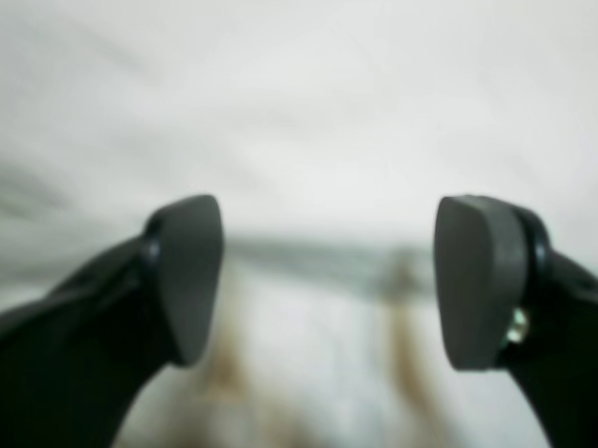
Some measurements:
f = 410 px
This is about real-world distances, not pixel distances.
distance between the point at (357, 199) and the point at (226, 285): 7 centimeters
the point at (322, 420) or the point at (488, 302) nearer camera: the point at (488, 302)
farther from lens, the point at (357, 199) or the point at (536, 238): the point at (357, 199)
